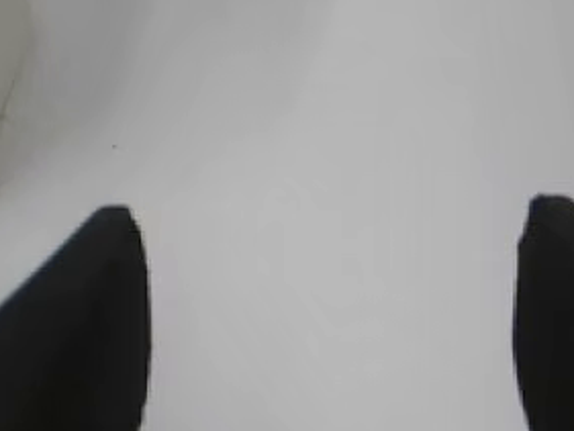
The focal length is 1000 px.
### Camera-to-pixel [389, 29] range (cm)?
40.9 cm

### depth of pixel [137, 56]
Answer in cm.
41.2 cm

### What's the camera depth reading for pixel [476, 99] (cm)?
39.0 cm

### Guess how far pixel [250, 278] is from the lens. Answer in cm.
36.2 cm

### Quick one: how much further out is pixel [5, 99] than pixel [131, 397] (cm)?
29.0 cm

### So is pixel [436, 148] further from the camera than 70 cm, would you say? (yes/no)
no

